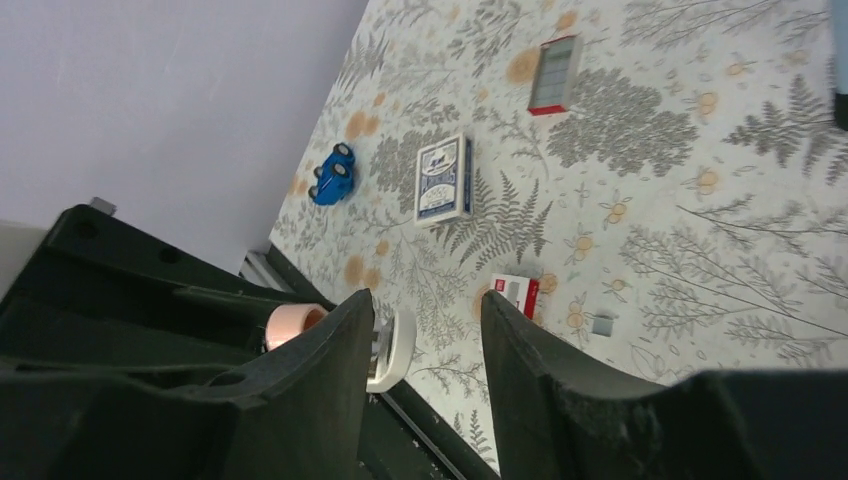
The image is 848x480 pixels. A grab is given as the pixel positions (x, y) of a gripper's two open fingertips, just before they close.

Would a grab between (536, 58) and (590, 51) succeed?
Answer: Yes

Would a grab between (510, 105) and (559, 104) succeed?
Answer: No

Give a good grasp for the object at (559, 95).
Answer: [[528, 83], [587, 73]]

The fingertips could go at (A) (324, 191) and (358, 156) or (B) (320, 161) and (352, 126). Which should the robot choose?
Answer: A

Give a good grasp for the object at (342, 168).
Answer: [[323, 209], [358, 163]]

